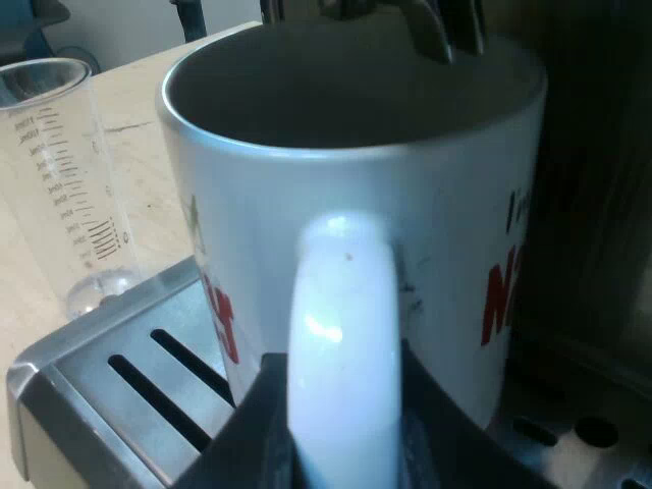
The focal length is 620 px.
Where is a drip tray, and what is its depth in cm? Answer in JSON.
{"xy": [120, 396], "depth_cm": 18.5}
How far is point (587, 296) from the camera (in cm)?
18.0
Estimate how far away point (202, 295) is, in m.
0.22
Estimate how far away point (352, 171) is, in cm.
11.5
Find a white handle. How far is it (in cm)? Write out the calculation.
Location: (344, 338)
Opposite edges: (289, 351), (399, 351)
Size in the image = 399 − 289 = 110 px
Actual size ≈ 1.6 cm
Distance from the camera = focal length × actual size ÷ size in the image = 620 × 1.6 ÷ 110 = 9.0 cm
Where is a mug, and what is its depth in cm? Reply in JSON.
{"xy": [354, 170], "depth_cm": 11.4}
